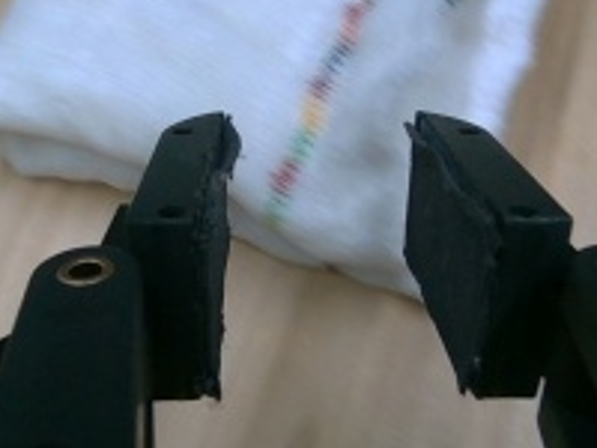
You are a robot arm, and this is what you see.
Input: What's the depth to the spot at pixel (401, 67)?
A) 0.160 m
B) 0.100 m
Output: A
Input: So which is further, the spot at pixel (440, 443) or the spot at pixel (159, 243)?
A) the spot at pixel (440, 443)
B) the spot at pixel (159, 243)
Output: A
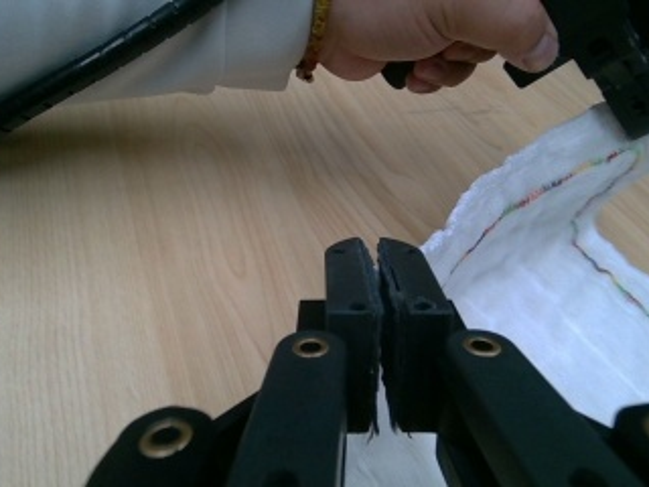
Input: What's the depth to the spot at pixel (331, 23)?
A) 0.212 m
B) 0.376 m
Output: A
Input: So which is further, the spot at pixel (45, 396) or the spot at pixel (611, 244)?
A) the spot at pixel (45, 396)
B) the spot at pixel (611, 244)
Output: B
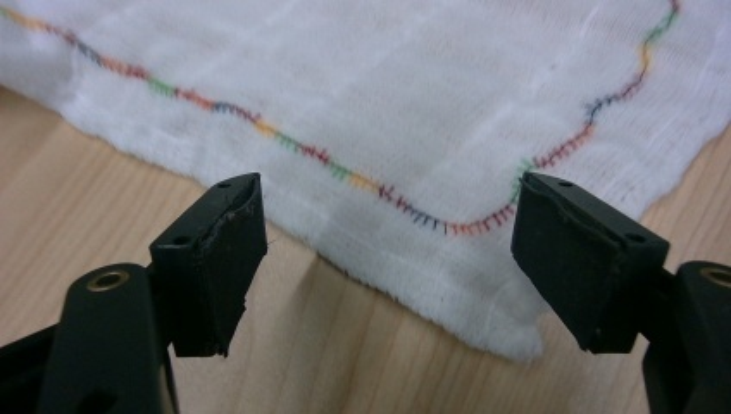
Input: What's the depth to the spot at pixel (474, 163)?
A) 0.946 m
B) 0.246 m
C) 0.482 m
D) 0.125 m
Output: D
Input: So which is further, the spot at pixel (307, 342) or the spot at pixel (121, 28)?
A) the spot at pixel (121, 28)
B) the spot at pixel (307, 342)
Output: A
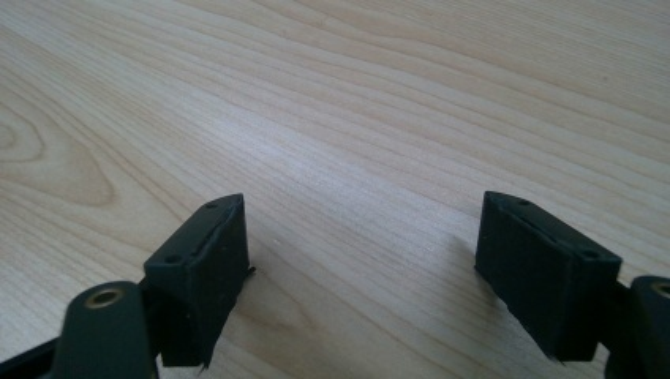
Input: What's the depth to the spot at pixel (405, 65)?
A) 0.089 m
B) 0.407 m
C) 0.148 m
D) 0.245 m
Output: C
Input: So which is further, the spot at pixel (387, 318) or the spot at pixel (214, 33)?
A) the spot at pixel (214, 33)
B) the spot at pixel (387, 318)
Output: A
